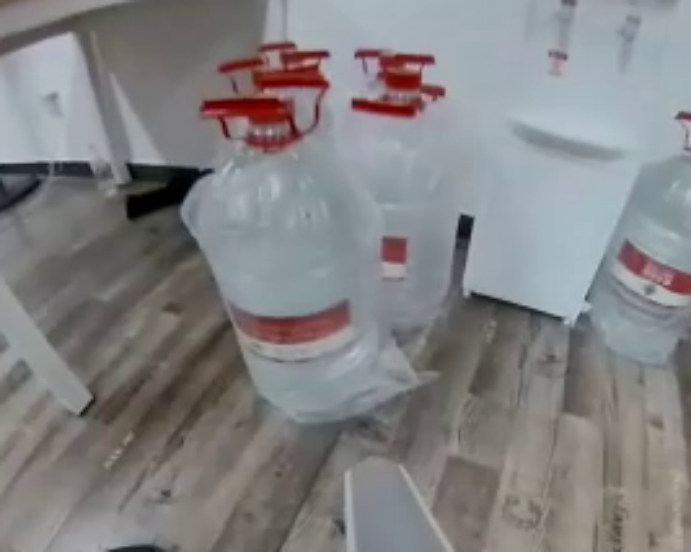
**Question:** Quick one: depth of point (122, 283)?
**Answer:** Roughly 42.7 inches from the viewpoint.

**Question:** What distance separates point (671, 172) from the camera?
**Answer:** I'd estimate 25.4 inches.

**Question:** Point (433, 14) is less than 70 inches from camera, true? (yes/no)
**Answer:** yes

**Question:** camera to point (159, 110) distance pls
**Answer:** It's roughly 56.2 inches from the lens.

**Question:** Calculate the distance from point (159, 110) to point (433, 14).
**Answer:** Somewhere around 40.4 inches.

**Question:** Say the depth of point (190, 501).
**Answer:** 22.7 inches or so.

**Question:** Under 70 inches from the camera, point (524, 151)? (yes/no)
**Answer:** yes

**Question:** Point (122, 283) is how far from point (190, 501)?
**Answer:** It's about 28.2 inches.

